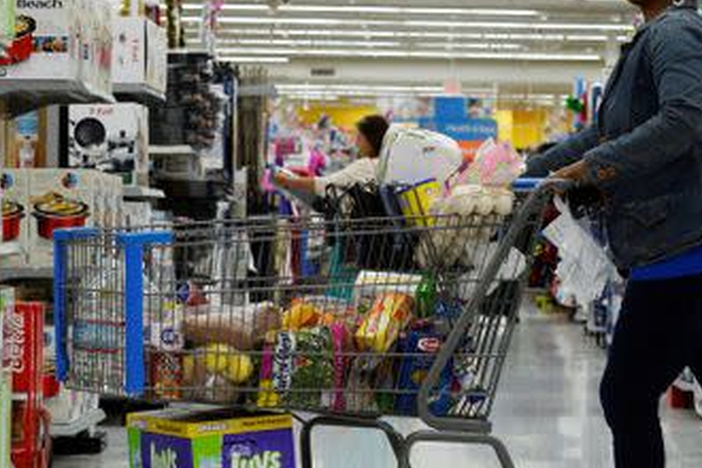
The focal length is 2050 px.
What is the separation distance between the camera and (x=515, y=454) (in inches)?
329

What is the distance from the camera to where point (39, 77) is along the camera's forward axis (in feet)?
24.9

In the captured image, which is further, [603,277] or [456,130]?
[456,130]

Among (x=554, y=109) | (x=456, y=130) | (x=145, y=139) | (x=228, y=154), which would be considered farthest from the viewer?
(x=554, y=109)

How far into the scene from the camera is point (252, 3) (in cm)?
2968

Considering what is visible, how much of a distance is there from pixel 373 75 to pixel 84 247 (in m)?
34.6

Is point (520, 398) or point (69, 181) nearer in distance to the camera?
point (69, 181)

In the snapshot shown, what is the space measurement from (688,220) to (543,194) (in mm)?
374

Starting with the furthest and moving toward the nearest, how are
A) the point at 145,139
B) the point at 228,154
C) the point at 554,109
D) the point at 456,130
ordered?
the point at 554,109 > the point at 456,130 > the point at 228,154 > the point at 145,139

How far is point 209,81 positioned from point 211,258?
24.0ft

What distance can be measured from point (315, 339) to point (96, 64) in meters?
3.86

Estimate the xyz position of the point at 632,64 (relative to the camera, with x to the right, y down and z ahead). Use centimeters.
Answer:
(66, -40, 479)

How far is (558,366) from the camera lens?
1399 centimetres

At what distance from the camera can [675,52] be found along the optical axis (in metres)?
4.66

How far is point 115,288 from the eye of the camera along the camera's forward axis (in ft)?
15.9

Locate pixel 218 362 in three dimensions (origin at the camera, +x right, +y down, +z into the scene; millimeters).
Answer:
(-307, 297, 4797)

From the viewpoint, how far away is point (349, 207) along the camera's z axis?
4.95 m

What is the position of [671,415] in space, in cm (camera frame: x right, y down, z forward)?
(165, 94, 1059)

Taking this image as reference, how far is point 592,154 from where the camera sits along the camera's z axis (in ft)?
15.0

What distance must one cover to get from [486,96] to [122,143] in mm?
32117

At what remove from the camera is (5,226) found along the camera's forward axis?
706 centimetres

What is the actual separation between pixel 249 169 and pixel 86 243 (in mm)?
10429

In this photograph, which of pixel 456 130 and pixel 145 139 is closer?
pixel 145 139
